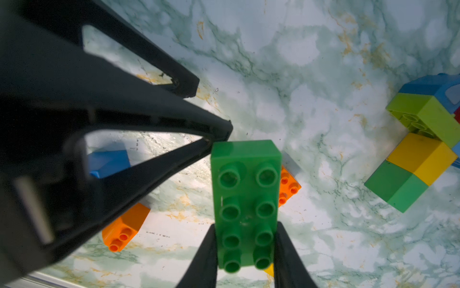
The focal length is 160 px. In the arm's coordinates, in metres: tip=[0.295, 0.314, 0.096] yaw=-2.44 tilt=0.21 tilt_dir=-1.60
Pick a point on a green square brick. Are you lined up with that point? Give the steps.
Green square brick: at (419, 111)
Spot straight below the gripper: (240, 232)
Gap right in the picture ≈ 0.173 m
Gap up in the picture ≈ 0.057 m
Picture right, in the arm's axes = (cos(yaw), sin(yaw)) = (cos(-2.44), sin(-2.44)) = (-0.764, -0.645)
Picture up, in the arm's axes = (-sin(yaw), cos(yaw)) = (0.645, -0.764)
Move = gap right × picture right + gap up × picture up = 0.173 × (-0.764, -0.645) + 0.057 × (0.645, -0.764) = (-0.095, -0.155) m
New position = tip + move = (0.295, 0.314) + (-0.095, -0.155) = (0.200, 0.159) m
Length of the move = √((-0.095)² + (-0.155)²) = 0.182 m
Lined up (within 0.02 m)? 0.182 ≥ 0.02, so no
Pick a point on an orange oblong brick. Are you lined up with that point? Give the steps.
Orange oblong brick: at (120, 231)
Spot straight below the gripper: (240, 232)
Gap right in the picture ≈ -0.107 m
Gap up in the picture ≈ -0.046 m
Picture right, in the arm's axes = (cos(yaw), sin(yaw)) = (cos(-2.44), sin(-2.44)) = (-0.764, -0.645)
Picture up, in the arm's axes = (-sin(yaw), cos(yaw)) = (0.645, -0.764)
Move = gap right × picture right + gap up × picture up = -0.107 × (-0.764, -0.645) + (-0.046) × (0.645, -0.764) = (0.052, 0.104) m
New position = tip + move = (0.295, 0.314) + (0.052, 0.104) = (0.347, 0.418) m
Length of the move = √(0.052² + 0.104²) = 0.116 m
Lined up (within 0.02 m)? 0.116 ≥ 0.02, so no
